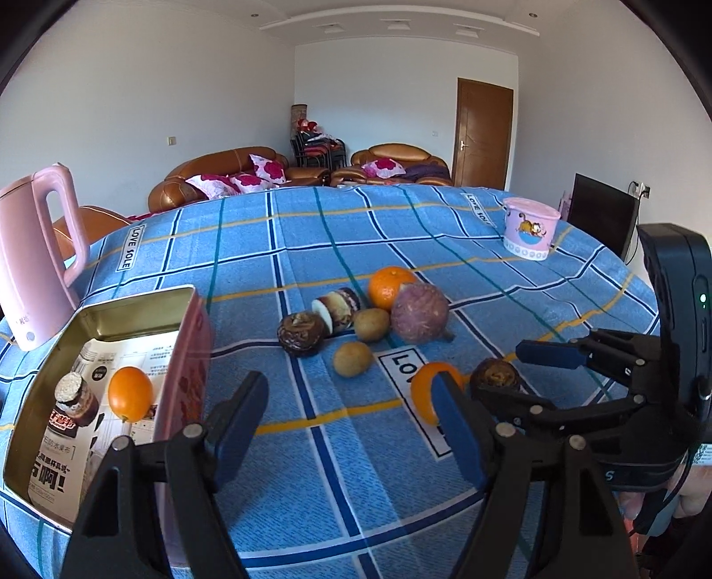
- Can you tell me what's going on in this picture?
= Black robotic grippers are positioned over a cloth-covered table with assorted fruit-like items, a rectangular tin, a jug and a cup, with sofas and a door in the background.
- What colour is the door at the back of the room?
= Brown
- Between the dark brown fruit near (494, 378) and the big purple fruit near (419, 312), which is at greater depth?
= big purple fruit
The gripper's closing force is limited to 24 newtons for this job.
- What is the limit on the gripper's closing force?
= 24 newtons
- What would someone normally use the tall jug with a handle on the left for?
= Holding and pouring liquids
